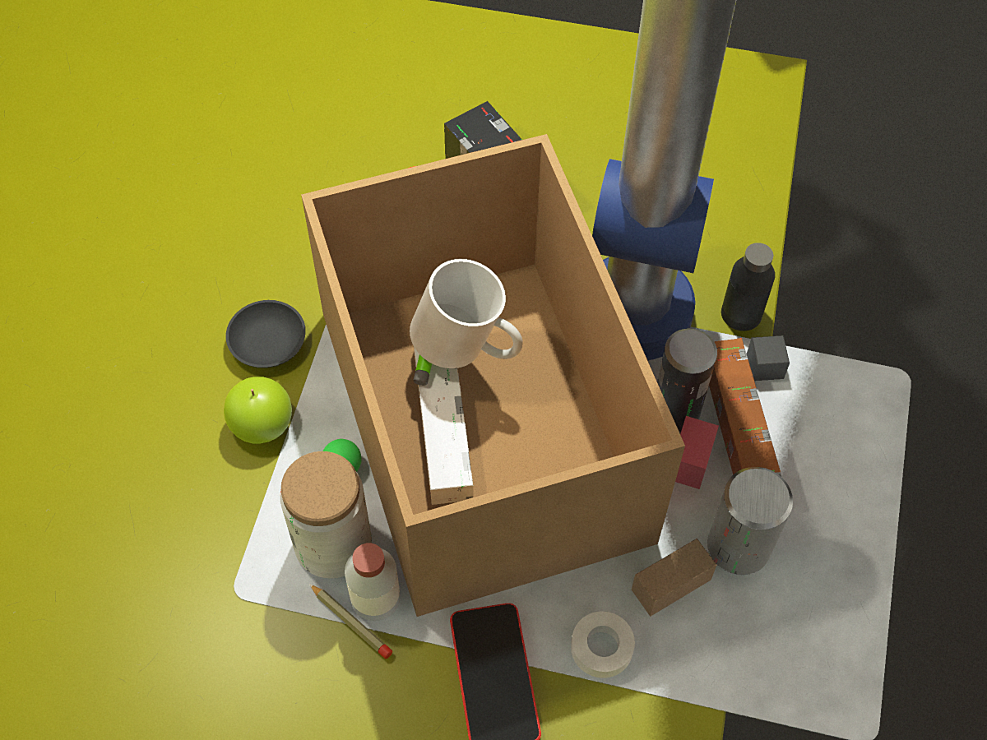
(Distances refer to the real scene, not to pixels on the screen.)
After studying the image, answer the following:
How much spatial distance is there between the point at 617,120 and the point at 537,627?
0.67m

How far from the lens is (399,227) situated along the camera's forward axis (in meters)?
1.45

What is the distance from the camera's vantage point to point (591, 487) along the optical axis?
123.7cm

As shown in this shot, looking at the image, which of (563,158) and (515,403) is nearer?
(515,403)

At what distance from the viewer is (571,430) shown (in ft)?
4.85

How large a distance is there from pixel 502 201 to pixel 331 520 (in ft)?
1.33

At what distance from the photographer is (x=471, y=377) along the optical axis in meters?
1.51

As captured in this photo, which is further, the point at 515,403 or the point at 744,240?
the point at 744,240

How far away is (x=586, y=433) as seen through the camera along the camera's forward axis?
1476 mm

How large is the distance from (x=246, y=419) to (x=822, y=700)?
0.65 meters

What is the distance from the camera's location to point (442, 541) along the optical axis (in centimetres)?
123.4

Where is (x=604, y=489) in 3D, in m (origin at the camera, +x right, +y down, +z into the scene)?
(0.102, 0.110, 1.251)

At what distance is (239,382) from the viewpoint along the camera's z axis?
1.45m

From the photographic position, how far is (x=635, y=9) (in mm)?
2728

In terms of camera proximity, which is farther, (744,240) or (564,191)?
(744,240)

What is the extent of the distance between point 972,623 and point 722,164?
87.6 centimetres

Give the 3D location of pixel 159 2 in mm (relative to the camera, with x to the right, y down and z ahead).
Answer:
(-442, -487, 1807)
